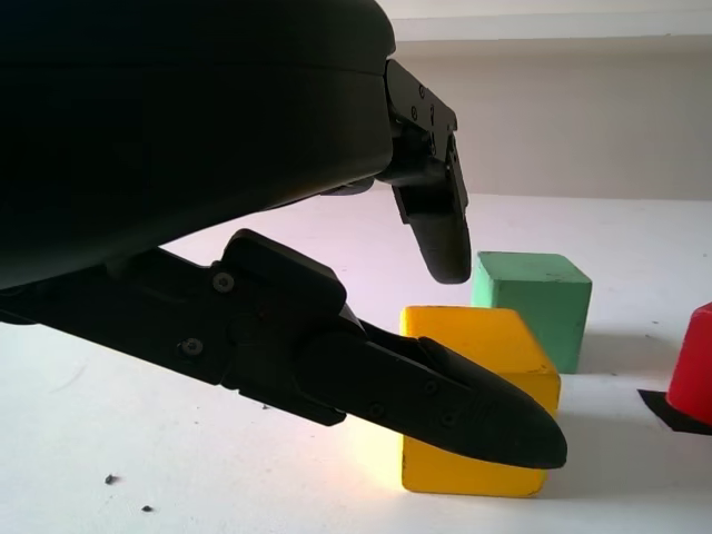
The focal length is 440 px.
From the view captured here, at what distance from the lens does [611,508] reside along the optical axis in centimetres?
14.1

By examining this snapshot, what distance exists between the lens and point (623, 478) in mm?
153

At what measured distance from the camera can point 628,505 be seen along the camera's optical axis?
142 mm

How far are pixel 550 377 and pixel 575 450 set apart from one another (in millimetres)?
55

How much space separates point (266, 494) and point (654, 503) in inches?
5.09

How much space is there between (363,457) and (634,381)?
138 mm

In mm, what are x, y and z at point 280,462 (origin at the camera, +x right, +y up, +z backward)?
(-28, -74, -162)

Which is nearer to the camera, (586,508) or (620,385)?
(586,508)

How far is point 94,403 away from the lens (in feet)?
0.640

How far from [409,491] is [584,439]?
0.076 meters

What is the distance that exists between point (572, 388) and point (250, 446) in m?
0.147

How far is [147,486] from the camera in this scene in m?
0.152

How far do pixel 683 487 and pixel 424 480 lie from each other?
0.296ft

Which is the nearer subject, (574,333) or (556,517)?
(556,517)

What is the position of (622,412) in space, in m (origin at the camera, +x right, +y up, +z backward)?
(0.115, -0.064, -0.186)

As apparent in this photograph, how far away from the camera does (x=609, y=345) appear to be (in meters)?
0.236

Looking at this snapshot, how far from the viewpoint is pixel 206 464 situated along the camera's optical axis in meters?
0.161

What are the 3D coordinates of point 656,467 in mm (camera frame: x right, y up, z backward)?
(110, -75, -158)

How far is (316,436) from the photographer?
174 mm

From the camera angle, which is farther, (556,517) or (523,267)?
(523,267)

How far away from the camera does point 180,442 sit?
172mm
